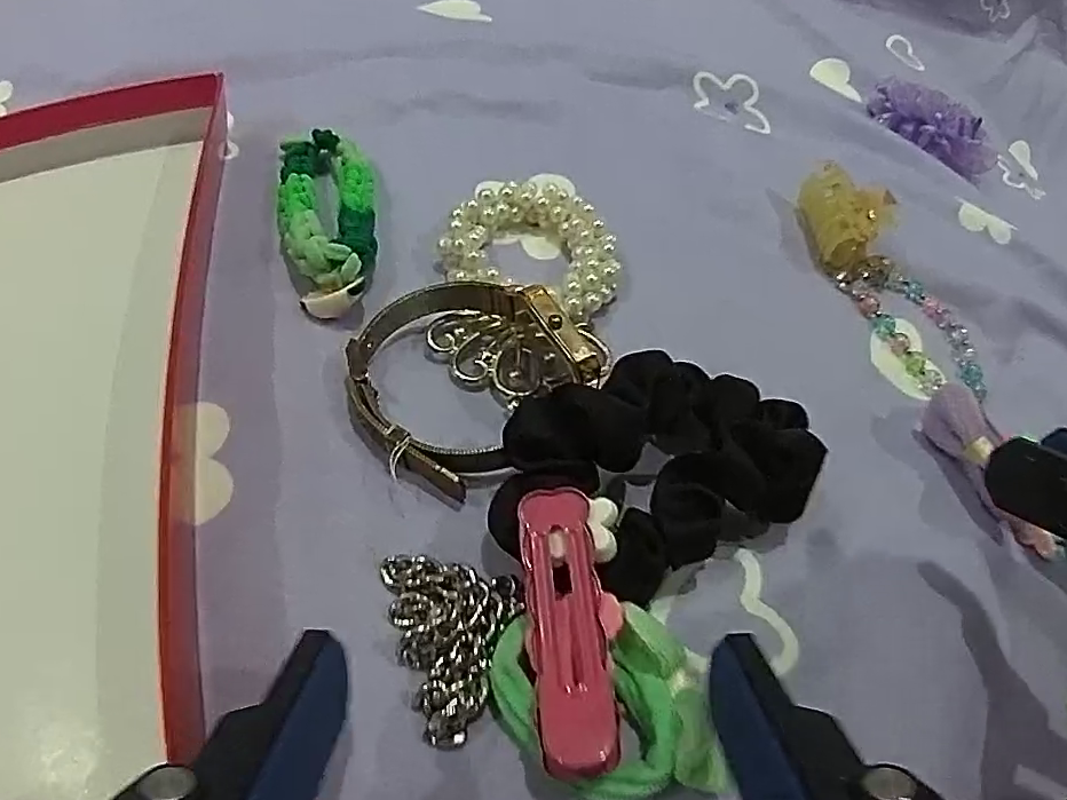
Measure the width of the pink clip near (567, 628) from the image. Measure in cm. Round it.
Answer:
2 centimetres
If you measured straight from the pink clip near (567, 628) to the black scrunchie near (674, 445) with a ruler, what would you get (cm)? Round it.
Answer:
5 centimetres
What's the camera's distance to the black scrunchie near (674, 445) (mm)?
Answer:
165 millimetres
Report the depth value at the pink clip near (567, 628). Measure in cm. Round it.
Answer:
13 centimetres
